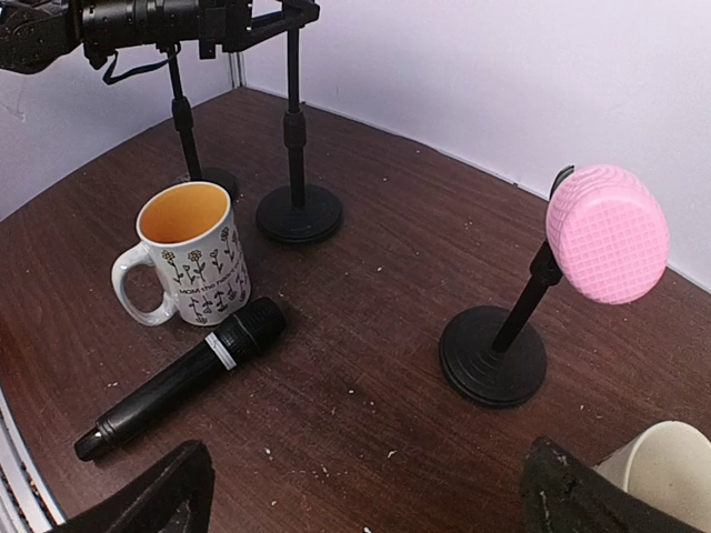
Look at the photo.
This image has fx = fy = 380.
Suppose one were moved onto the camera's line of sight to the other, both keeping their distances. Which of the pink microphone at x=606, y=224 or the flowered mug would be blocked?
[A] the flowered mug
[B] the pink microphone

[A] the flowered mug

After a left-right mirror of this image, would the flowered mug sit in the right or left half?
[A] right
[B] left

[A] right

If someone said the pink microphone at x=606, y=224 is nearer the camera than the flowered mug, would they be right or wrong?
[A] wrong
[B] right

[B] right

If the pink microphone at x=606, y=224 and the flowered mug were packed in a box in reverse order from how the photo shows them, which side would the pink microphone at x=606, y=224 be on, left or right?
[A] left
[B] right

[A] left

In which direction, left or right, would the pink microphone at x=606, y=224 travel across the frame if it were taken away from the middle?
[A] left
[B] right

[B] right

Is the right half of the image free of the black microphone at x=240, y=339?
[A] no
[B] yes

[B] yes

